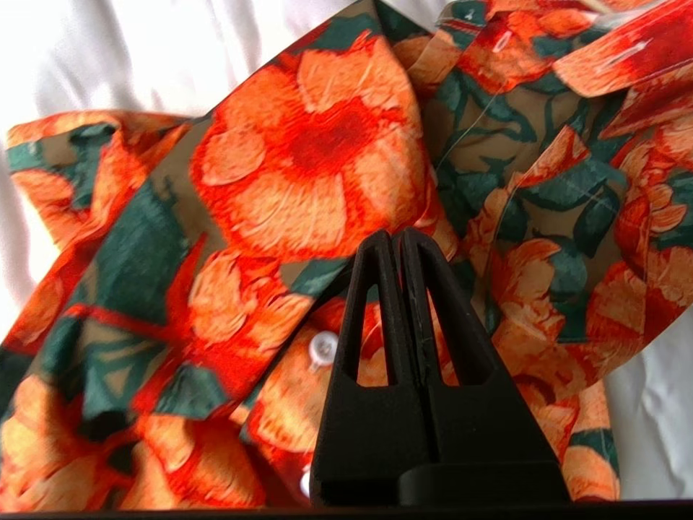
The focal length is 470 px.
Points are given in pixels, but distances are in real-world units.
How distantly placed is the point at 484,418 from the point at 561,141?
0.207 metres

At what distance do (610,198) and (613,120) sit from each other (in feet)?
0.140

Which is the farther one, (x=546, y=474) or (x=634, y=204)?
(x=634, y=204)

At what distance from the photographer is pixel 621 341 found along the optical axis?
0.240 meters

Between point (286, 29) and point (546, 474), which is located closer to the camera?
point (546, 474)

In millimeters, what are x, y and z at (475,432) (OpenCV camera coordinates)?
(20, 27, 74)

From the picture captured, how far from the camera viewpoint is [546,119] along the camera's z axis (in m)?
0.240

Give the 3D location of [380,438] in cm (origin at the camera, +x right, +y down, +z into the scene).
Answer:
(0.5, 2.9, 7.5)

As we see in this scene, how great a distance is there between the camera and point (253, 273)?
0.642 feet

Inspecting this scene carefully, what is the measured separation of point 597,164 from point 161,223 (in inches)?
8.79

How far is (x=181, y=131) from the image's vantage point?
0.216m

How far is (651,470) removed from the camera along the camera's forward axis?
1.058 feet

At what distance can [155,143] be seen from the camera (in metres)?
0.210

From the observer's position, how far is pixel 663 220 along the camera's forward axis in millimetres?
266

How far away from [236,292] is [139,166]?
0.069 meters

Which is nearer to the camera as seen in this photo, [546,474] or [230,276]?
[546,474]

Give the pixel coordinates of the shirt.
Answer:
(312,174)

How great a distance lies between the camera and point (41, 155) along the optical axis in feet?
0.669
